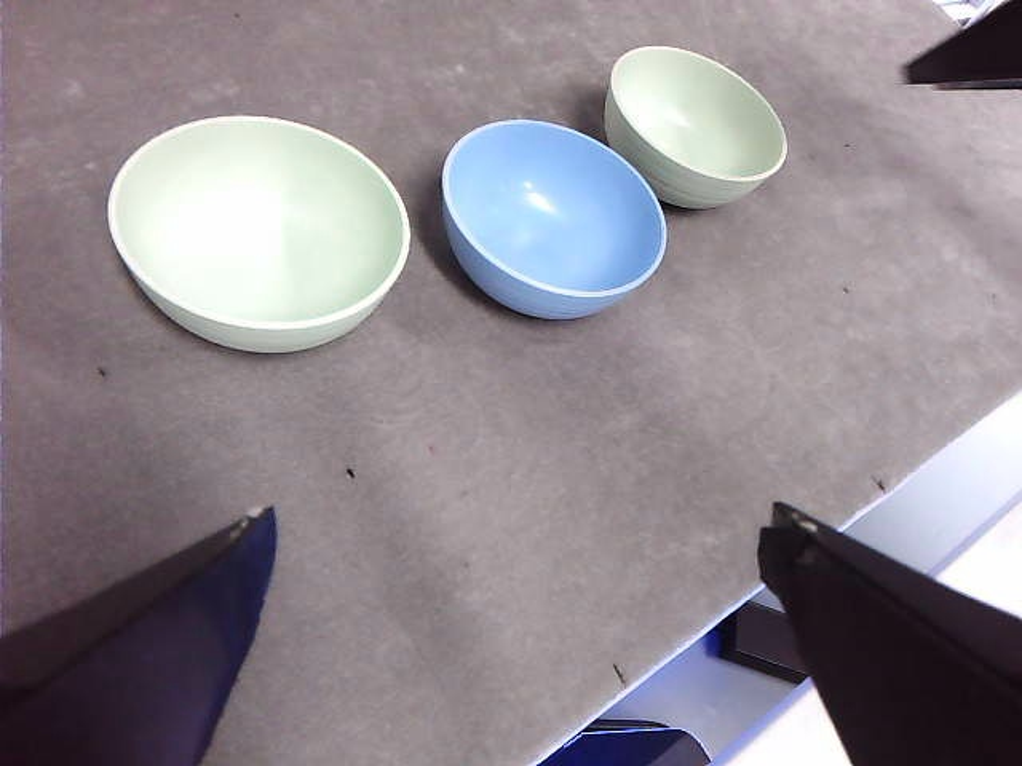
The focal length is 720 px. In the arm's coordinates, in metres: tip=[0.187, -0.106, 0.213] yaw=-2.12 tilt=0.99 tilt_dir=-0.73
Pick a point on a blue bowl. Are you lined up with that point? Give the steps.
Blue bowl: pixel (553, 217)
Where the gripper would land if lowered vertically: (388, 729)
Gap right in the image ≈ 0.074 m
Gap up in the image ≈ 0.307 m
Image right, in the arm's axes = (cos(yaw), sin(yaw)) = (cos(-2.12), sin(-2.12)) = (-0.522, -0.853)
Image up, in the arm's axes = (-sin(yaw), cos(yaw)) = (0.853, -0.522)
Move = gap right × image right + gap up × image up = 0.074 × (-0.522, -0.853) + 0.307 × (0.853, -0.522) = (0.223, -0.223) m
New position = tip + move = (0.187, -0.106) + (0.223, -0.223) = (0.410, -0.329) m
Length of the move = √(0.223² + (-0.223)²) = 0.315 m
Lined up (within 0.02 m)? 0.315 ≥ 0.02, so no
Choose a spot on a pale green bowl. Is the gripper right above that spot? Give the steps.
Pale green bowl: pixel (257, 232)
Where the gripper would land if lowered vertically: (388, 729)
Gap right in the image ≈ -0.100 m
Gap up in the image ≈ 0.245 m
Image right, in the arm's axes = (cos(yaw), sin(yaw)) = (cos(-2.12), sin(-2.12)) = (-0.522, -0.853)
Image up, in the arm's axes = (-sin(yaw), cos(yaw)) = (0.853, -0.522)
Move = gap right × image right + gap up × image up = -0.100 × (-0.522, -0.853) + 0.245 × (0.853, -0.522) = (0.261, -0.043) m
New position = tip + move = (0.187, -0.106) + (0.261, -0.043) = (0.448, -0.149) m
Length of the move = √(0.261² + (-0.043)²) = 0.265 m
Lined up (within 0.02 m)? 0.265 ≥ 0.02, so no
